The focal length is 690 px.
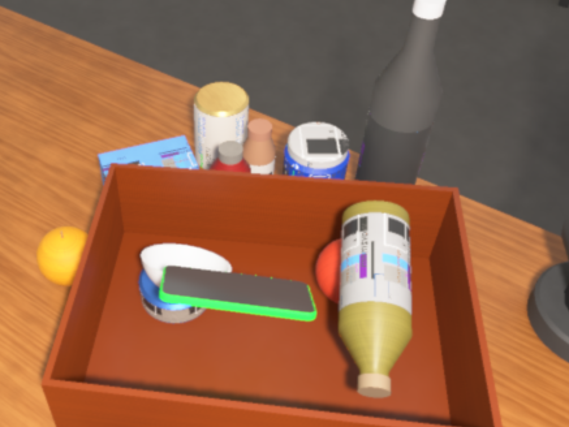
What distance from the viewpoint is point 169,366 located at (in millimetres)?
753

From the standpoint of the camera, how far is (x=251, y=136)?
86.4cm

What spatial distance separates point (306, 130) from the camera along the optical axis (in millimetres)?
856

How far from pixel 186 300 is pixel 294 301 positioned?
11.0cm

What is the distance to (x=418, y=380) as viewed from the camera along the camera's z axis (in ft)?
2.533

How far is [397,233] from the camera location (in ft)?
2.380

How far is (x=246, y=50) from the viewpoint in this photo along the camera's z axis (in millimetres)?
2577

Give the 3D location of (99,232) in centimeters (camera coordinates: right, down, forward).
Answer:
(-20.6, 2.1, 74.7)

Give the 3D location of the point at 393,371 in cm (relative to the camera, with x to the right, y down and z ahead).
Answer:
(11.6, 17.2, 77.7)

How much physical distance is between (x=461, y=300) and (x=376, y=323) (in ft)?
0.387

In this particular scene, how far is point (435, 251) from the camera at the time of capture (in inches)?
34.00

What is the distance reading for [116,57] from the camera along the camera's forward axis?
1158 millimetres

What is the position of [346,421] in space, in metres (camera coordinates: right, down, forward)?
(0.052, 0.177, 0.603)

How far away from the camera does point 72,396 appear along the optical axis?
23.90 inches

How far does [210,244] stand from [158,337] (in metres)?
0.154

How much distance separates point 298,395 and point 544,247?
0.386 m

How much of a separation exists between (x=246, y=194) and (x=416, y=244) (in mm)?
218

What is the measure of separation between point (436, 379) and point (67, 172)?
0.559 m
